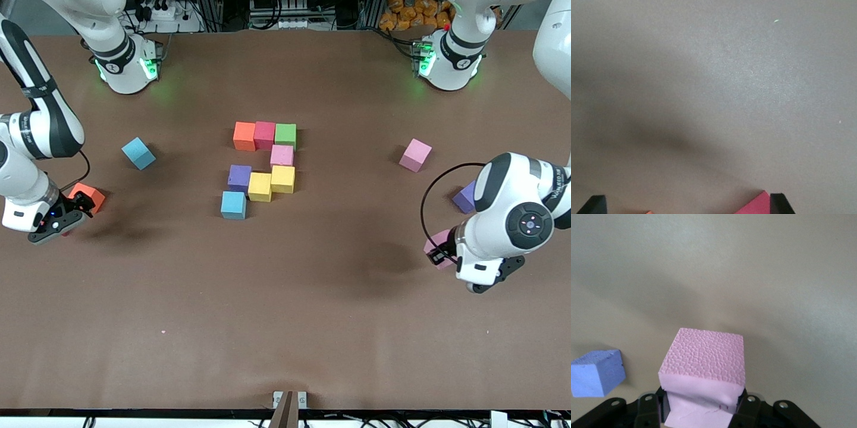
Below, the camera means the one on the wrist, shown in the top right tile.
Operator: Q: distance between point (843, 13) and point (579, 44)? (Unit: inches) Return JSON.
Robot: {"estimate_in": 8.6}
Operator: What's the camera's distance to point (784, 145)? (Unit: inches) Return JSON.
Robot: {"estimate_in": 9.7}
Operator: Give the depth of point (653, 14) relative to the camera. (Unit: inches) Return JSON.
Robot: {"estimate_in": 8.5}
